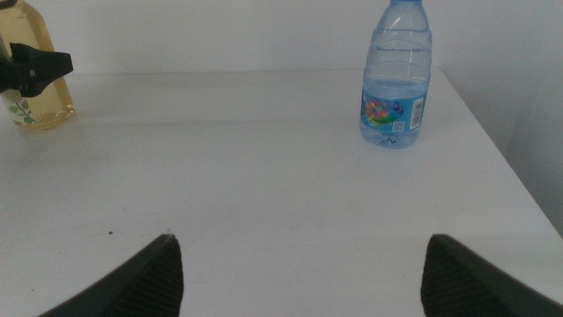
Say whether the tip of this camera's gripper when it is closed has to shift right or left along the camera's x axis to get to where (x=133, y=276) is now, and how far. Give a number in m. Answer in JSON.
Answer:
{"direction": "left", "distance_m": 0.040}

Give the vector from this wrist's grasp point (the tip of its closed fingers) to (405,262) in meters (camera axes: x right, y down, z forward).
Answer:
(0.090, 0.050, 0.191)

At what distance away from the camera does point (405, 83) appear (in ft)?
1.29

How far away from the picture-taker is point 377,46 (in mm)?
388

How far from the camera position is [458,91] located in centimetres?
62.7

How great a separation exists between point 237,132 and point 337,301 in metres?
0.25

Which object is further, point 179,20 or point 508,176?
point 179,20

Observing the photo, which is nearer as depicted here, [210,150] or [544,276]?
[544,276]

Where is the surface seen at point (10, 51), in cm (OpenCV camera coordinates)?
(-28.7, -11.2, 42.2)

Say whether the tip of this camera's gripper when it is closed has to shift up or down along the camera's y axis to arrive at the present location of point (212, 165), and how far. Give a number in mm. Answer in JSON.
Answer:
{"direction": "up", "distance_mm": 24}

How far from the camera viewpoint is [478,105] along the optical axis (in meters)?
0.64

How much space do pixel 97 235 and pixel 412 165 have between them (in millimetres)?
306

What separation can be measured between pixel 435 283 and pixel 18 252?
34.1 cm

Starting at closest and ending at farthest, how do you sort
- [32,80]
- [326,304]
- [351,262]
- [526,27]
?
[326,304], [351,262], [32,80], [526,27]

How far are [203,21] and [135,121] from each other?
0.604ft

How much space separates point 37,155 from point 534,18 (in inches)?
26.05

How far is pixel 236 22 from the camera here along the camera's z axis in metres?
0.58

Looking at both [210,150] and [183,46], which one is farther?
[183,46]

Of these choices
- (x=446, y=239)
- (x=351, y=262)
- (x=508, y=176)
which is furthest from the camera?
(x=508, y=176)

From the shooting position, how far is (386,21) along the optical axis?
0.37 m

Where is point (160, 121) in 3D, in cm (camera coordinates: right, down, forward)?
(-15.1, -4.5, 49.8)

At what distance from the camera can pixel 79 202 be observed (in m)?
0.38

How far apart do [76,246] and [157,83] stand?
0.32m

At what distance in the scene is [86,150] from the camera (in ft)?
1.48

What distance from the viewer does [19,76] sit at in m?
0.41

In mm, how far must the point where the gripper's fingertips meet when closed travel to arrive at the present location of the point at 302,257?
204

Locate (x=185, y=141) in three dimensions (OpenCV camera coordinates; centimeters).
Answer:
(-11.1, -1.9, 46.1)
